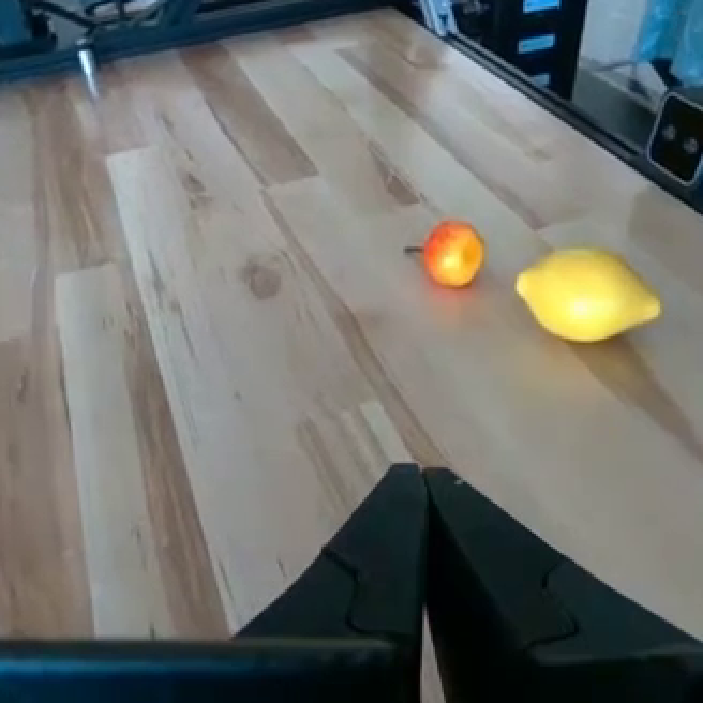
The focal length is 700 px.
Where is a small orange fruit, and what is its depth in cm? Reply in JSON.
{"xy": [453, 247], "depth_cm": 35.4}
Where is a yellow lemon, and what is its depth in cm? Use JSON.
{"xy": [588, 296], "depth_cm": 30.8}
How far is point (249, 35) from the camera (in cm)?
68.6
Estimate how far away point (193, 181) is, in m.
0.475
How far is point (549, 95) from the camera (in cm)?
53.5
